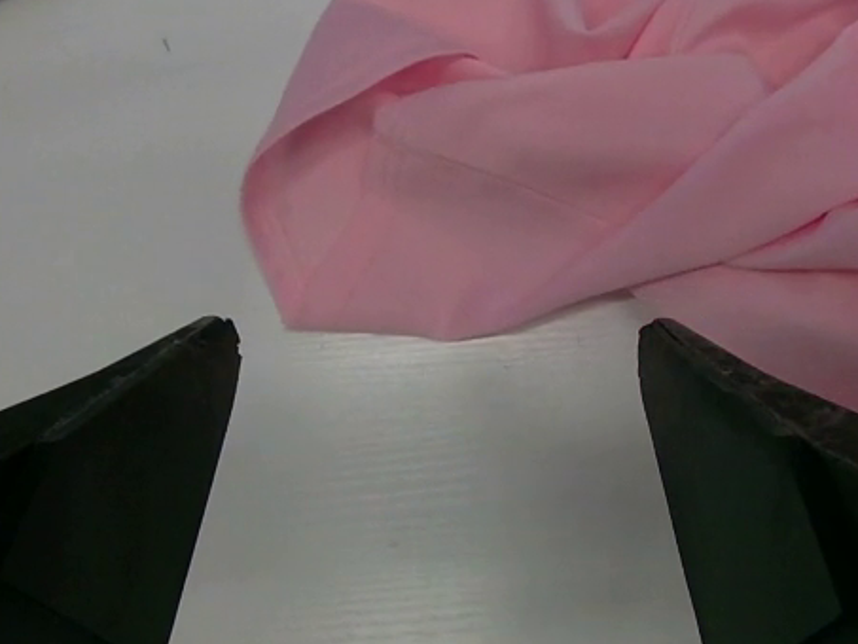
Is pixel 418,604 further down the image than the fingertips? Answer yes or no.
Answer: Yes
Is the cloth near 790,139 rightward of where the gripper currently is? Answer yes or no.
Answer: Yes
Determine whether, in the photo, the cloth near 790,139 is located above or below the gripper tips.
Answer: Above
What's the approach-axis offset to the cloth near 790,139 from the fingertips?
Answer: Approximately 8.3 centimeters
